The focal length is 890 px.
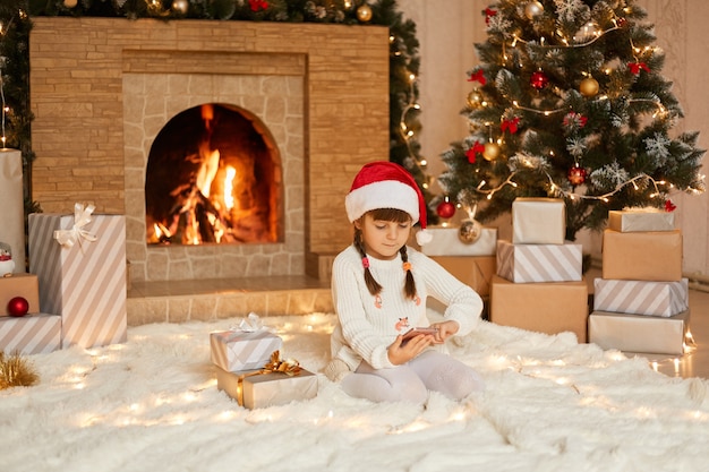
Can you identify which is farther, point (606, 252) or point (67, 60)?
point (67, 60)

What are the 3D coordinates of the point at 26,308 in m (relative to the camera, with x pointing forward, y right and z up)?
(3.70, -1.36, -0.30)

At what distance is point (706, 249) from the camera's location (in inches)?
229

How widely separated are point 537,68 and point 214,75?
1.84 meters

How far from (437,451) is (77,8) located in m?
3.41

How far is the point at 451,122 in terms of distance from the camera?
6.48 m

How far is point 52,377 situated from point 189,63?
7.71ft

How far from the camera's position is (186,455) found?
2363mm

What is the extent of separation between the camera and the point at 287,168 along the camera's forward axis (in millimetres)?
5316

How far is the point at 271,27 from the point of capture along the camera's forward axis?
5.05 metres

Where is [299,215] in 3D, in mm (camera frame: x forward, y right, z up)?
(5355, -330, 122)

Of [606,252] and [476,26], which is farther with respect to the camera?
[476,26]

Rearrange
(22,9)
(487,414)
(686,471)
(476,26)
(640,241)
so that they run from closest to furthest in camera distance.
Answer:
(686,471) < (487,414) < (640,241) < (22,9) < (476,26)

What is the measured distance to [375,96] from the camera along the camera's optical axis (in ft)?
17.3

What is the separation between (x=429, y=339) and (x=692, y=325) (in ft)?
7.12

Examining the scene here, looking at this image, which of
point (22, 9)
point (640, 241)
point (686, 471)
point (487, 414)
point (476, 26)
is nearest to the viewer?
point (686, 471)

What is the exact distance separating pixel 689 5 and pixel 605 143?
5.92 ft

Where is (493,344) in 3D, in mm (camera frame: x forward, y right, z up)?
(3758, 584, -458)

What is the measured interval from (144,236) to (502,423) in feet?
9.99

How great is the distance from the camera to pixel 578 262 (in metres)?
4.11

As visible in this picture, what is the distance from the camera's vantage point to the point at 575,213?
15.2ft

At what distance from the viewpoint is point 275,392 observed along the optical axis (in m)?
2.83
